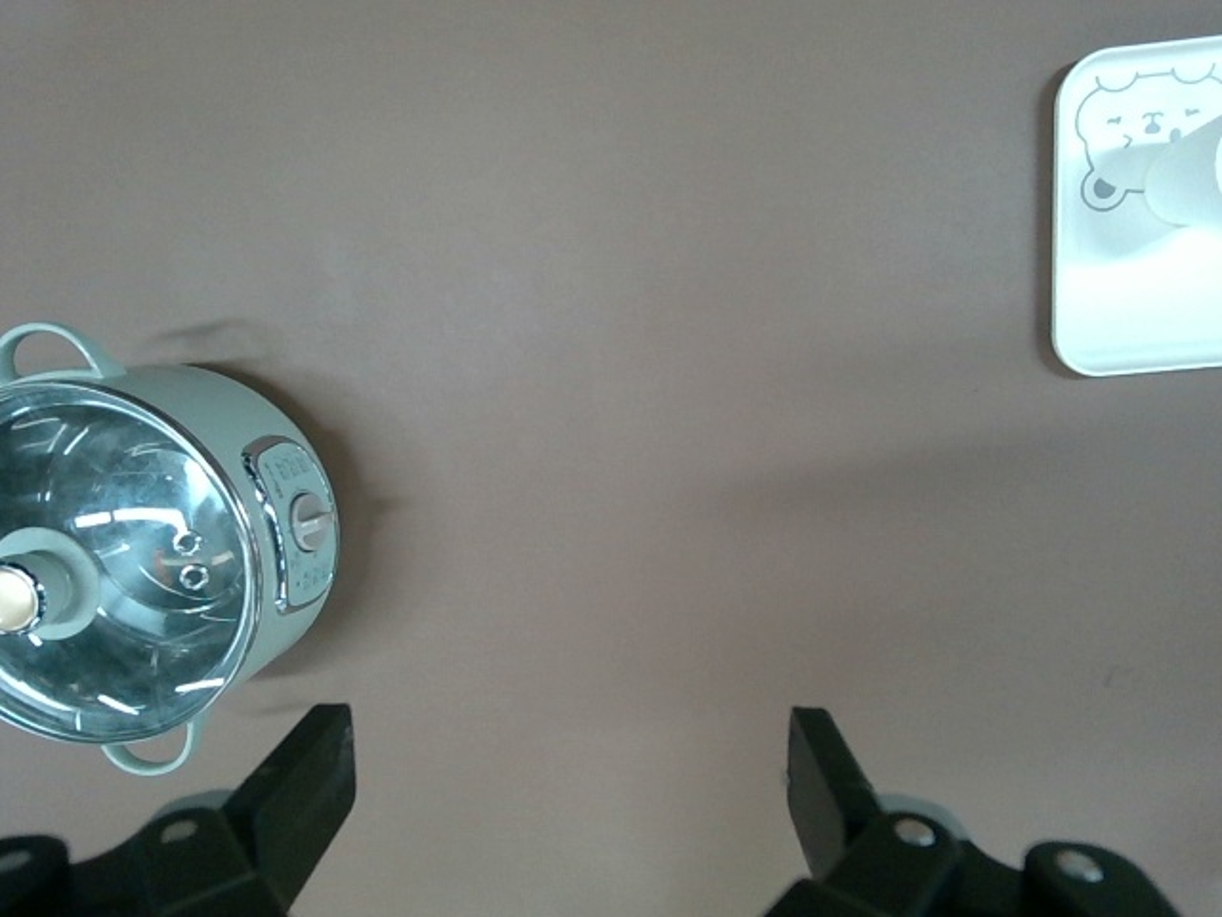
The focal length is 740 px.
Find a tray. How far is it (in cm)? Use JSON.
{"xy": [1127, 287], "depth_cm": 52.8}
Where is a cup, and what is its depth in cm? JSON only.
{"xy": [1194, 182], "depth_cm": 51.5}
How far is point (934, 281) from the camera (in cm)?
53.9
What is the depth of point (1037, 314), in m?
0.54
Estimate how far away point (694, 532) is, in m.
0.58
